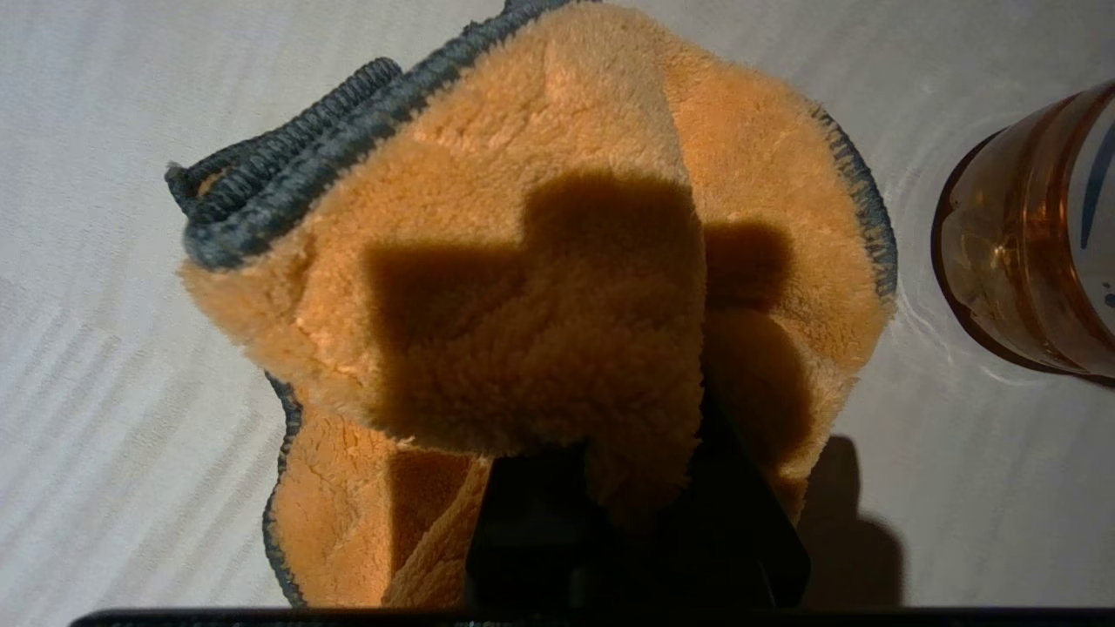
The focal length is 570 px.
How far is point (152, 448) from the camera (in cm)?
14.9
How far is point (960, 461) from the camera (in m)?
0.150
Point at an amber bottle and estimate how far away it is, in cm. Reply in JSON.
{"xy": [1027, 236], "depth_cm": 12.0}
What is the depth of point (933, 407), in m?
0.150
